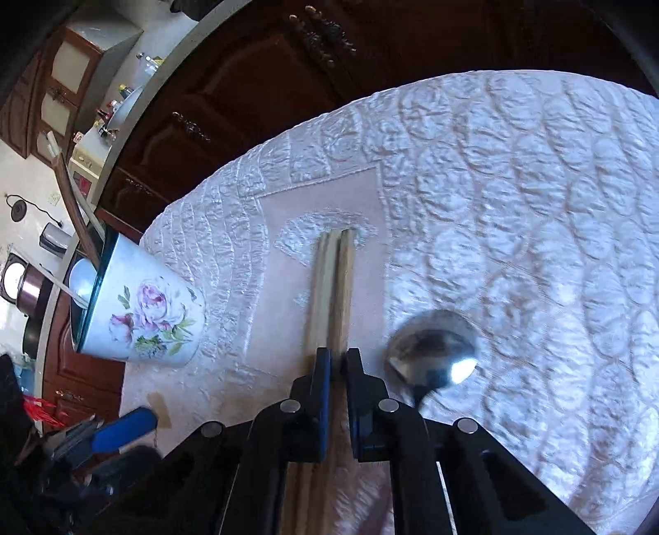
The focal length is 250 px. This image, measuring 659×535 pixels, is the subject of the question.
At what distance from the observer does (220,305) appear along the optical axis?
21.0 centimetres

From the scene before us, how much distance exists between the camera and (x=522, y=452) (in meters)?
0.068

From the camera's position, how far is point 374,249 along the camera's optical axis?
5.57 inches

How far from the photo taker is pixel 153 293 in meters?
0.173

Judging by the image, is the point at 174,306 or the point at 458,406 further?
the point at 174,306

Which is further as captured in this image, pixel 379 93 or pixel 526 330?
pixel 379 93

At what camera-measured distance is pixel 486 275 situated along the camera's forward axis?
0.351 feet

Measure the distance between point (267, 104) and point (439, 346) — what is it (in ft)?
2.066

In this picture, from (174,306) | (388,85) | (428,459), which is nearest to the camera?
(428,459)

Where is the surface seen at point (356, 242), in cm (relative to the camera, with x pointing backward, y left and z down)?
(-14.8, -1.5, -3.0)

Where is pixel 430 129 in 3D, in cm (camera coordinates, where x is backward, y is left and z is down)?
(-11.2, -5.4, -9.0)

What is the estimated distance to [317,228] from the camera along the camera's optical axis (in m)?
0.165

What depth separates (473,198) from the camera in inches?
4.34

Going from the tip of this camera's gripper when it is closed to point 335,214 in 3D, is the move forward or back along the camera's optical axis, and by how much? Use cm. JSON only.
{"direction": "forward", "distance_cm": 2.7}

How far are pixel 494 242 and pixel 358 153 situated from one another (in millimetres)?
93

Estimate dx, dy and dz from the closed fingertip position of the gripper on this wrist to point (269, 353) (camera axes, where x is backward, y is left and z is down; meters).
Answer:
(-0.029, 0.042, 0.003)

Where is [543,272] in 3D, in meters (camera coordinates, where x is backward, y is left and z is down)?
(-0.090, -0.101, -0.010)

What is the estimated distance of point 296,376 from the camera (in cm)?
14.2

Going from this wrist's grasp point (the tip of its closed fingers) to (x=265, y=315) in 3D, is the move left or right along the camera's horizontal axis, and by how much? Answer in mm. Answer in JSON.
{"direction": "left", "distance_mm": 48}

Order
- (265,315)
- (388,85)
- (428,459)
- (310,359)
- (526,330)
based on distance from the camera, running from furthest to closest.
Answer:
(388,85)
(265,315)
(310,359)
(526,330)
(428,459)

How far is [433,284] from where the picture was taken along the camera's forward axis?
0.396ft

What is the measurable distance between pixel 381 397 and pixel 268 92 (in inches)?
24.88

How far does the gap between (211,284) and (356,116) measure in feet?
0.647

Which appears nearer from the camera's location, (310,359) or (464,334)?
(464,334)

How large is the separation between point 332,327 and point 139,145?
87.0cm

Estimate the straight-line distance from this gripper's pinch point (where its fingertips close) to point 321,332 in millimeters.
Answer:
20

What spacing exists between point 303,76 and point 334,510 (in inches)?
26.02
